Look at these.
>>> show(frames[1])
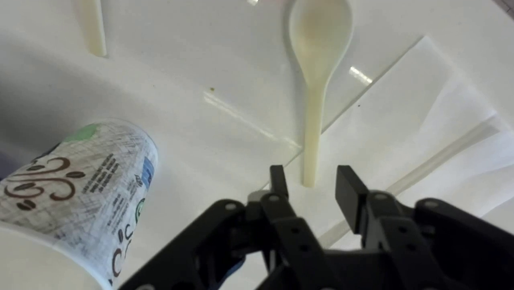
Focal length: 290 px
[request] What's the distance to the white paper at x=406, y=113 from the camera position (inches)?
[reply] 8.1 inches.
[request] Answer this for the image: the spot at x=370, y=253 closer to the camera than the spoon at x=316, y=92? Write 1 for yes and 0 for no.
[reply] 1
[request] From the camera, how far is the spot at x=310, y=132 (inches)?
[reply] 8.6 inches.
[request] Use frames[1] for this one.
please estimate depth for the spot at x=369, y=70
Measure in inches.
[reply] 7.5 inches.
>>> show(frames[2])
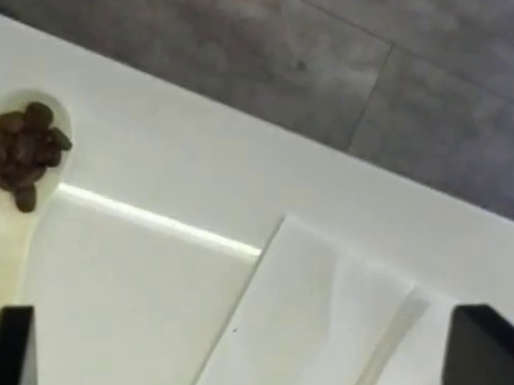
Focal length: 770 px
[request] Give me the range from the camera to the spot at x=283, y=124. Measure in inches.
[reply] 52.9 inches.
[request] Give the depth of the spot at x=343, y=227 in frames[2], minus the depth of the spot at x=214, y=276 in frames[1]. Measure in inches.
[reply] 9.9 inches.
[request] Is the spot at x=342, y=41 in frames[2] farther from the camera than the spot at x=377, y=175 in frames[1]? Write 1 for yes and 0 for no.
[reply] 1
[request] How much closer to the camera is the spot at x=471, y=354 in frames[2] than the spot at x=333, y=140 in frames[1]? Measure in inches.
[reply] 2.4 inches.
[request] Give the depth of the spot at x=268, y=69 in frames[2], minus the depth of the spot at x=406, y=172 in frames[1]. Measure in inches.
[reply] 42.1 inches.
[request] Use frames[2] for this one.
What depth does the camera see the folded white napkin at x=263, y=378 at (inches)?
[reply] 14.0 inches.
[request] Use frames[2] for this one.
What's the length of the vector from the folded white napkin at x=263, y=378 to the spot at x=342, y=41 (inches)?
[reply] 41.8 inches.
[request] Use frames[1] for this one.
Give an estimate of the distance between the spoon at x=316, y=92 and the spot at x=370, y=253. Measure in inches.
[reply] 5.0 inches.
